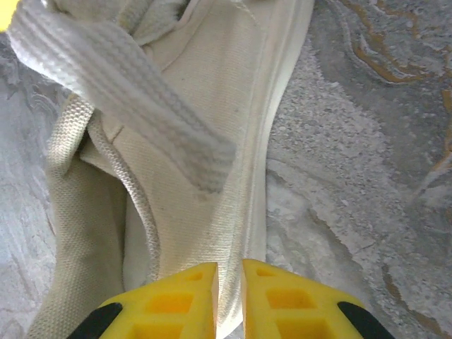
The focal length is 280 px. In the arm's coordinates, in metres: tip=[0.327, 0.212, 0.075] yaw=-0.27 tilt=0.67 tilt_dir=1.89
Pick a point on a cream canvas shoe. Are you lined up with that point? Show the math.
Cream canvas shoe: at (178, 81)
Where the gripper would land if lowered vertically: (273, 245)
Error right in the image ≈ -0.048 m
Error up in the image ≈ 0.092 m
Image right, in the arm's axes = (cos(yaw), sin(yaw)) = (cos(-0.27), sin(-0.27)) = (0.964, -0.267)
Image up, in the arm's axes = (-sin(yaw), cos(yaw)) = (0.267, 0.964)
Move = error right × image right + error up × image up = -0.048 × (0.964, -0.267) + 0.092 × (0.267, 0.964) = (-0.022, 0.102) m
Goal = tip + move = (0.327, 0.212) + (-0.022, 0.102) = (0.305, 0.314) m
Distance to move = √((-0.022)² + 0.102²) = 0.104 m
Lined up (within 0.02 m)? 0.104 ≥ 0.02, so no
